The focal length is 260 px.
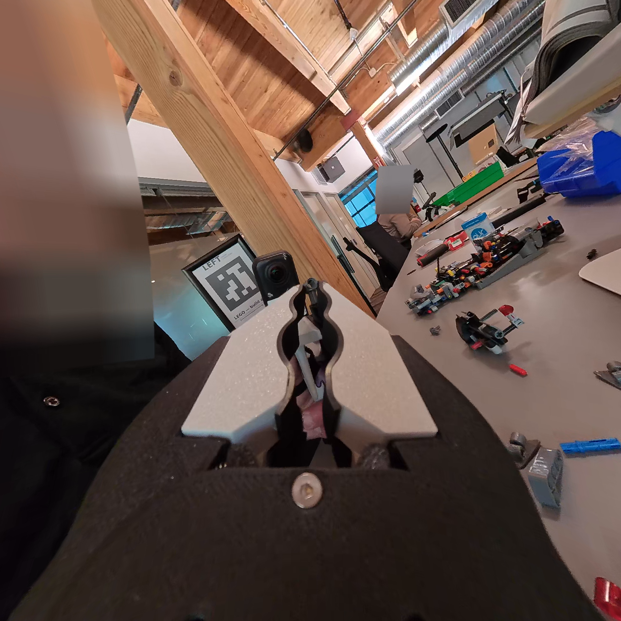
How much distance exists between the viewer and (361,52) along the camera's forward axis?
13.221 feet

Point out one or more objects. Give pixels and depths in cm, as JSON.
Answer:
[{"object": "part-built chassis", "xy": [487, 265], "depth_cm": 42.8}]

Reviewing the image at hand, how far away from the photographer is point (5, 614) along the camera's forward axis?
171 millimetres

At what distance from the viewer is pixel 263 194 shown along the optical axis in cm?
79.9

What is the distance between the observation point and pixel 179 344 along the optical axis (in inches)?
114.25

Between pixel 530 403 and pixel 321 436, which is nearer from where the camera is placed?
pixel 530 403

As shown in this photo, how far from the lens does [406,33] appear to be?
12.134 ft

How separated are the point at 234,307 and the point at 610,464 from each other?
0.948m

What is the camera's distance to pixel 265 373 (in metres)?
0.079

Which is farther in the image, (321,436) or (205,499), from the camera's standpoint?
(321,436)

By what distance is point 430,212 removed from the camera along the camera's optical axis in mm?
1867

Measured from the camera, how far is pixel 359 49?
3925mm

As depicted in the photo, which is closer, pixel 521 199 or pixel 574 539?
pixel 574 539

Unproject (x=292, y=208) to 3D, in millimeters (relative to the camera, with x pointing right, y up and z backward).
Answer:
(-59, 335, -856)

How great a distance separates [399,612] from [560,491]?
15.8 cm

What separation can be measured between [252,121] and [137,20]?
12.456 ft

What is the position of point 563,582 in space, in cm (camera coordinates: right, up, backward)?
(4.1, -4.4, -4.2)

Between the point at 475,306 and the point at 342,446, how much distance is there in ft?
0.876
